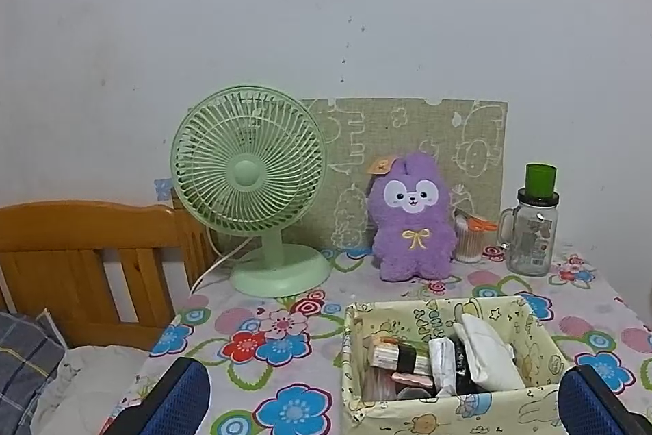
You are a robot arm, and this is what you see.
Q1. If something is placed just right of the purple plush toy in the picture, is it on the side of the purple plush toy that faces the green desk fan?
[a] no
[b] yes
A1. [a]

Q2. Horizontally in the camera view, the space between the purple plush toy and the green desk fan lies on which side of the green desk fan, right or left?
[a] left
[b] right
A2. [b]

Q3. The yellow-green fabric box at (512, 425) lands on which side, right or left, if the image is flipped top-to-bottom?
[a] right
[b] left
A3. [a]

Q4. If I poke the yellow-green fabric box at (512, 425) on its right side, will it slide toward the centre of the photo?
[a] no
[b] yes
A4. [b]

